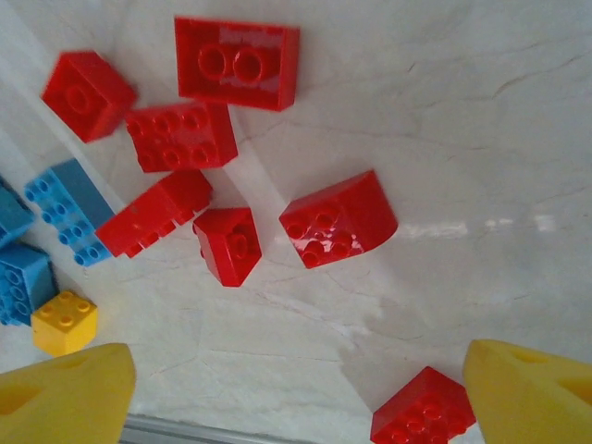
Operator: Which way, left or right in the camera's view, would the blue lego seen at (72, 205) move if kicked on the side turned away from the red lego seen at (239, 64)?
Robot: Right.
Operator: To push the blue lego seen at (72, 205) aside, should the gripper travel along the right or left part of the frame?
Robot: Left.
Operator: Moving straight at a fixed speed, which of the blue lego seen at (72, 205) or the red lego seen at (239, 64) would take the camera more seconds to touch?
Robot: The blue lego.
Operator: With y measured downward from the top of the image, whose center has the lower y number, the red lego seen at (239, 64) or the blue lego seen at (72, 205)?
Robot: The red lego.
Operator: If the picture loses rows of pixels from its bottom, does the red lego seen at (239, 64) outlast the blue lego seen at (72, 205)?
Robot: Yes.
